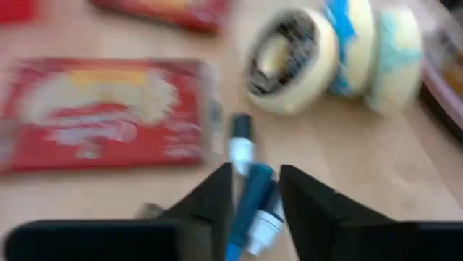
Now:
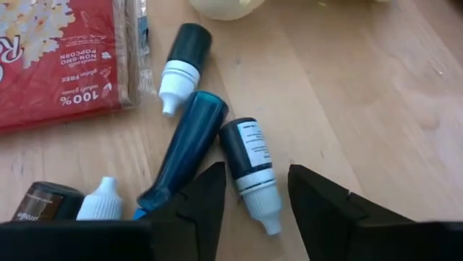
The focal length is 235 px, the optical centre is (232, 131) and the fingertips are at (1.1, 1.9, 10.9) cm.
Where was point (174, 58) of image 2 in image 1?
[239, 136]
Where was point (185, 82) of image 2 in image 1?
[249, 153]
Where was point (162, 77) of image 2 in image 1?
[231, 147]
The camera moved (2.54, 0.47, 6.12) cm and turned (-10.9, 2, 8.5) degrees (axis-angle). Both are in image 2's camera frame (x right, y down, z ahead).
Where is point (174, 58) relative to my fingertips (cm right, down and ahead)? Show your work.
Match in image 1: (239, 136)
Lens distortion: small
Without the rotation = (239, 136) rotated by (10.9, -2, -8.5) degrees = (228, 91)
Shift in x = 228 - 174 = 54 px
Pixels from centre = 228 - 232 = -4 px
Depth = (focal length × move right - pixels from centre × move ahead) / shift = (235 × 2.54 - (-4) × 6.12) / 54 = (596.9 - (-24.48)) / 54 = 621.38 / 54 = 11.5 cm
Right of the camera = (x - centre x) × depth / focal length = (174 - 232) × 11.5 / 235 = -2.8 cm
Down from the camera = (y - centre y) × depth / focal length = (58 - 131) × 11.5 / 235 = -3.6 cm
From the fingertips = (right, down, depth) - fingertips = (-2.8, -3.6, 11.5) - (1.1, 1.9, 10.9) = (-3.9, -5.5, 0.6) cm
Would closing now pinch that exact spot? no
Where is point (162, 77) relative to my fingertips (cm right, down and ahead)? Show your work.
Match in image 1: (231, 147)
Lens distortion: small
Without the rotation = (231, 147) rotated by (10.9, -2, -8.5) degrees = (222, 103)
Shift in x = 222 - 162 = 60 px
Pixels from centre = 222 - 232 = -10 px
Depth = (focal length × move right - pixels from centre × move ahead) / shift = (235 × 2.54 - (-10) × 6.12) / 60 = (596.9 - (-61.2)) / 60 = 658.1 / 60 = 11.0 cm
Right of the camera = (x - centre x) × depth / focal length = (162 - 232) × 11.0 / 235 = -3.3 cm
Down from the camera = (y - centre y) × depth / focal length = (77 - 131) × 11.0 / 235 = -2.5 cm
From the fingertips = (right, down, depth) - fingertips = (-3.3, -2.5, 11.0) - (1.1, 1.9, 10.9) = (-4.4, -4.4, 0.1) cm
Would closing now pinch that exact spot? no
